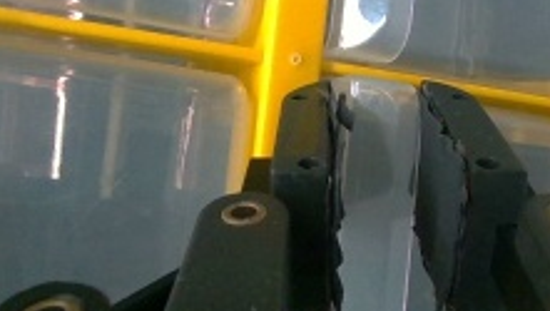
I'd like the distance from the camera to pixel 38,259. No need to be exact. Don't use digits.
four inches

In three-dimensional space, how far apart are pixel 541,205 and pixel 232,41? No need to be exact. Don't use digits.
two inches

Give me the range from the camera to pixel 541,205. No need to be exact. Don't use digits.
three inches

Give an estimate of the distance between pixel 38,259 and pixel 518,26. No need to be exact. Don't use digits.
five inches

